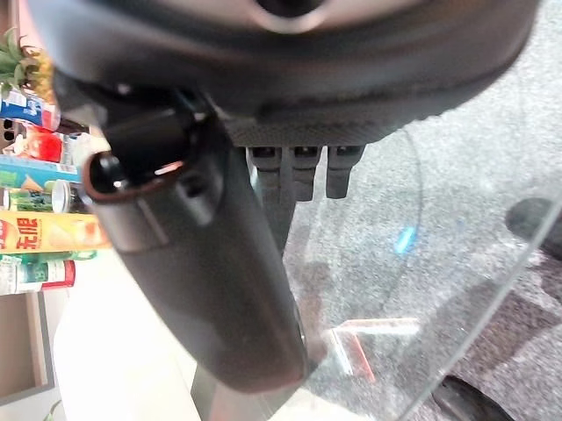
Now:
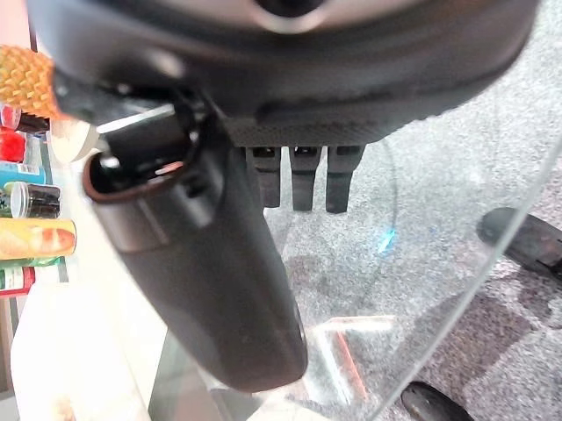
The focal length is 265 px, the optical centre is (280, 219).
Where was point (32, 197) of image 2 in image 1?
[73, 194]
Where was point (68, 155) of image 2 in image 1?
hidden
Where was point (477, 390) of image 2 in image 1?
[510, 383]
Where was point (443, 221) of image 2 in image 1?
[471, 213]
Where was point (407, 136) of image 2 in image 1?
[431, 130]
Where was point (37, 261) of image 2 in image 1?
[77, 255]
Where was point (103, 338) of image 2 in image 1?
[146, 322]
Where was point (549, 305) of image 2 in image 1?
out of view
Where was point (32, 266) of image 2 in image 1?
[72, 259]
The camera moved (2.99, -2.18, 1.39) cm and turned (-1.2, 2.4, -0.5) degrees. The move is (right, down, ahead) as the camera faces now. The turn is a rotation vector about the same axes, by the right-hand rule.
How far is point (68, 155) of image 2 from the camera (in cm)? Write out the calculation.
Same point in image 1: hidden, so can't triangulate
Depth by eye ≈ 42.9 cm
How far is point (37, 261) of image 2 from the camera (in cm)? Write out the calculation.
Same point in image 1: (77, 255)
Lens distortion: small
Without the rotation = (77, 255) rotated by (1.2, -2.4, 0.5) degrees = (59, 249)
Parallax in x = 59 - 37 = 22 px
Pixels from centre = 59 - 280 = -221 px
Depth = (focal length × move right - pixels from centre × move ahead) / parallax = (265 × 2.99 - (-221) × 1.39) / 22 = (792.35 - (-307.19)) / 22 = 1099.54 / 22 = 50.0 cm
